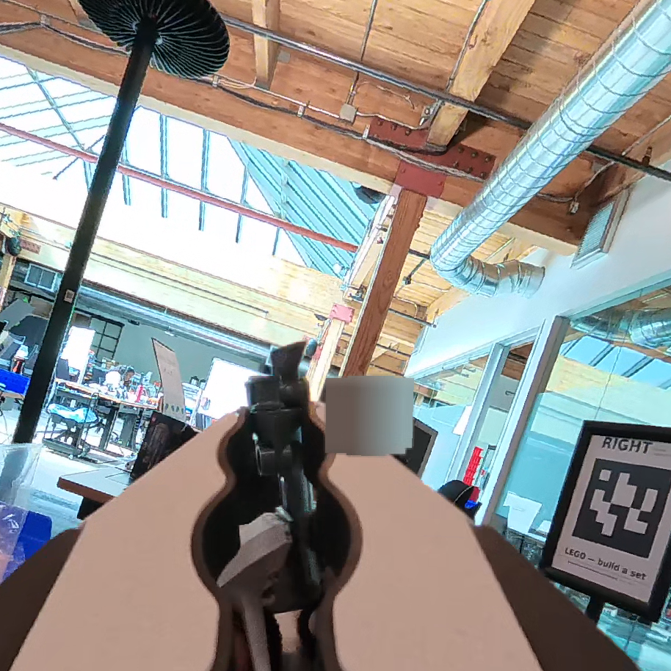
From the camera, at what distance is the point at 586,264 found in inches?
172.73

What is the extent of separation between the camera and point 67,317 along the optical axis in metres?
1.501

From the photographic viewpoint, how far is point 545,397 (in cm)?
447.5

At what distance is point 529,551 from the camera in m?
4.253

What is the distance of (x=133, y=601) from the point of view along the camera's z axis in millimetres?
72

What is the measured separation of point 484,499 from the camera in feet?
14.197

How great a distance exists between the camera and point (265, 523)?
0.147 metres

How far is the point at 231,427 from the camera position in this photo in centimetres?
11.8
